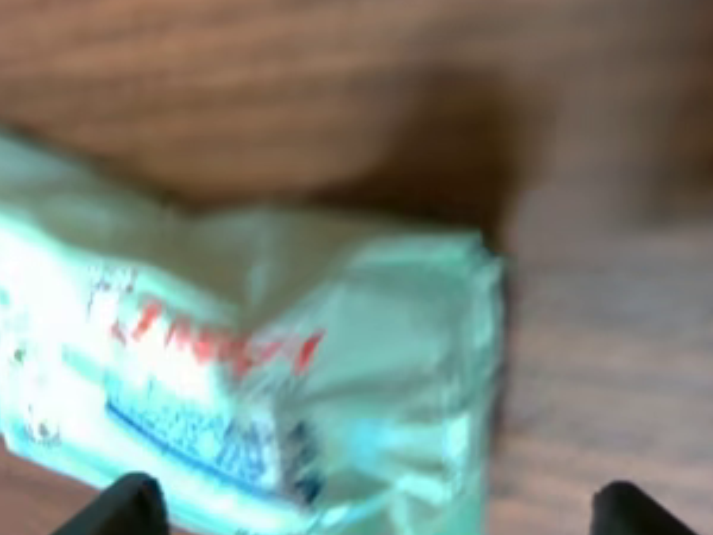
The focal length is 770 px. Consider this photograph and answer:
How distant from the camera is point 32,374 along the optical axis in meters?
0.140

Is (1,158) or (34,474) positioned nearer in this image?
(1,158)

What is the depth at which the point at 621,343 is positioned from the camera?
0.407 ft

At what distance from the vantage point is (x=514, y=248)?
0.123m

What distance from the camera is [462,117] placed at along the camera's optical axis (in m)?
0.115

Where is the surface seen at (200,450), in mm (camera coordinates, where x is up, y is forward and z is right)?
(-28, 119, -23)

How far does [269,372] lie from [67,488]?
5.42 inches

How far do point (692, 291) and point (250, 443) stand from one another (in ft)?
0.228

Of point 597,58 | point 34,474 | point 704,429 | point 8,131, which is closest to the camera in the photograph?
point 597,58

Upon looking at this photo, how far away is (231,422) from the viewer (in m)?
0.113

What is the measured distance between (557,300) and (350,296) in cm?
3.7

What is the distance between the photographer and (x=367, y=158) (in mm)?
125

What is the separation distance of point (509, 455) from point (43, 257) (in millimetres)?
90

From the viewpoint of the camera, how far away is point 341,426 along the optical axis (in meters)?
0.113

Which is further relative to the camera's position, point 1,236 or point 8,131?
point 8,131

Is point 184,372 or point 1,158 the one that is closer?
point 184,372

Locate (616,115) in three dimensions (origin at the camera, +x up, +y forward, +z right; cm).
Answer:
(2.1, 10.5, 3.6)

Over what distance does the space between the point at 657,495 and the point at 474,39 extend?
0.288 ft

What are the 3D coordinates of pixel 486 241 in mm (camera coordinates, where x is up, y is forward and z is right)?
(4, 124, 21)

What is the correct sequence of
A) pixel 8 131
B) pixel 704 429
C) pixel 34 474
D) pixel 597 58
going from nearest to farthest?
pixel 597 58 → pixel 704 429 → pixel 8 131 → pixel 34 474

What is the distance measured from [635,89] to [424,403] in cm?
5.3

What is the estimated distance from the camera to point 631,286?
0.118 metres

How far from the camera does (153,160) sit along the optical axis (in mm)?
143
